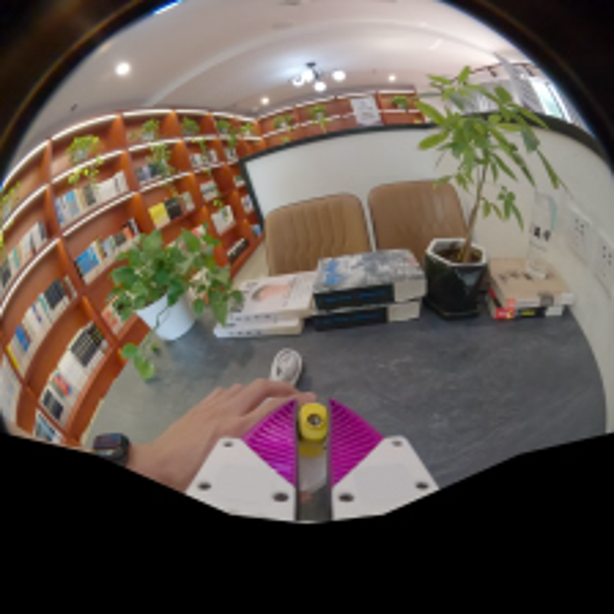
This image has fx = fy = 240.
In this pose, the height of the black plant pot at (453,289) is 11 cm.
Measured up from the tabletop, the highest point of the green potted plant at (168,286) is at 27 cm.
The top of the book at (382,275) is 9 cm above the tabletop.
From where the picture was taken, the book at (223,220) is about 285 cm away.
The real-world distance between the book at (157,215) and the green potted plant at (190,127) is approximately 136 cm.
